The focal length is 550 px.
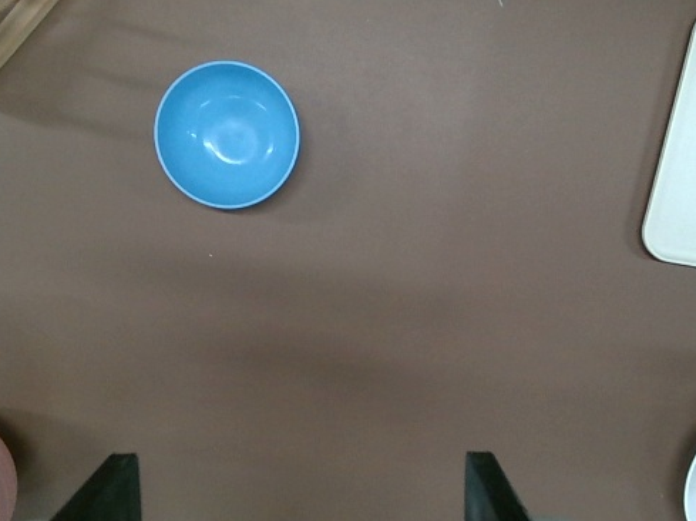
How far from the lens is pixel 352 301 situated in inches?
23.33

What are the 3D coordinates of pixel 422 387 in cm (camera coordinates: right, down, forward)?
(8.1, 14.0, 61.1)

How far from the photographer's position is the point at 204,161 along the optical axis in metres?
0.55

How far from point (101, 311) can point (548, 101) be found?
0.52 metres

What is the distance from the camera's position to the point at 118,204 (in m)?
0.57

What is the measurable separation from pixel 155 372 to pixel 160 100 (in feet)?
0.95

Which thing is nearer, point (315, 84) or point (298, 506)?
point (315, 84)

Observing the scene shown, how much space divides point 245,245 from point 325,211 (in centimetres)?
9.1

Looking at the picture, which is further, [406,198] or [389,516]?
[389,516]

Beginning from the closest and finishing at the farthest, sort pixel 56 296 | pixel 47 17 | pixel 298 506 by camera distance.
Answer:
pixel 47 17, pixel 56 296, pixel 298 506

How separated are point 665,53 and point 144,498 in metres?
0.74

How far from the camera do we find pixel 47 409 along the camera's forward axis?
60.4 cm

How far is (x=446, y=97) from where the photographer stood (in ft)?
1.84

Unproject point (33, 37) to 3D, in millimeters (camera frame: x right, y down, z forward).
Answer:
(-314, -222, 538)

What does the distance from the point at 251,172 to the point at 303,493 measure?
1.195ft

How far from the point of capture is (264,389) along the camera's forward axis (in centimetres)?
60.6

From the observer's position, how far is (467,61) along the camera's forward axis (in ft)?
1.82

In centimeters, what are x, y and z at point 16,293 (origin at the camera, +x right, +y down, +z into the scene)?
(-35.6, 3.6, 58.2)

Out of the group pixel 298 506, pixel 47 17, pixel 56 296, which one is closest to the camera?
pixel 47 17

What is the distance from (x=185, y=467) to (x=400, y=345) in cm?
28.0

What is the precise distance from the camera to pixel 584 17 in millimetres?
551

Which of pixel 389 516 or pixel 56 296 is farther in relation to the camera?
pixel 389 516

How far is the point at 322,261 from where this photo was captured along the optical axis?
0.58m
